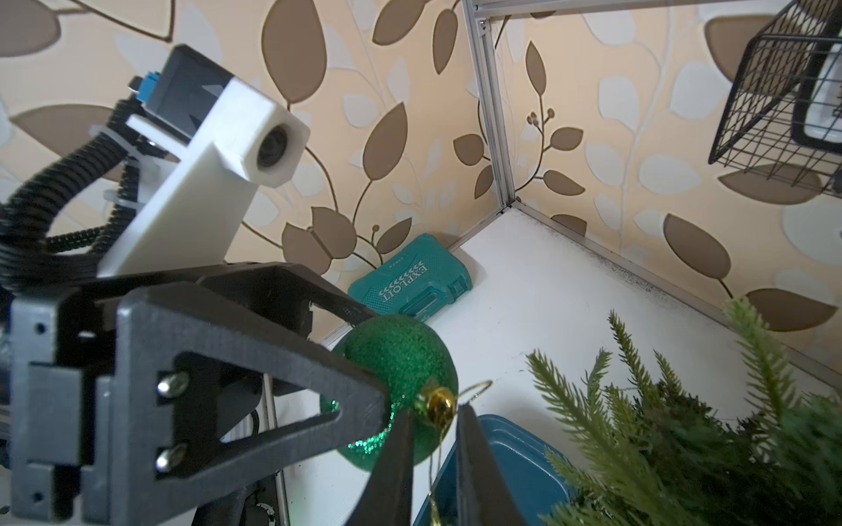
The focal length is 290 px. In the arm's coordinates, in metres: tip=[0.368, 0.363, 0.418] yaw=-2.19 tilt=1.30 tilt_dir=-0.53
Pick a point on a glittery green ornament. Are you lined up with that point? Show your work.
Glittery green ornament: at (400, 359)
Going straight down, the gripper lands at: (436, 434)
Gap right in the image ≈ -0.010 m
Gap up in the image ≈ 0.020 m
Image right, in the arm's axes = (cos(yaw), sin(yaw)) = (cos(-2.19), sin(-2.19)) = (-0.580, -0.814)
Image up, in the arm's axes = (-sin(yaw), cos(yaw)) = (0.814, -0.580)
Move = gap right · image right + gap up · image up = -0.010 · (-0.580, -0.814) + 0.020 · (0.814, -0.580) = (0.022, -0.003) m
New position = tip + move = (0.368, 0.363) + (0.022, -0.003) = (0.390, 0.360) m
Length of the move = √(0.022² + (-0.003)²) = 0.022 m
Lined up (within 0.02 m)? 0.022 ≥ 0.02, so no
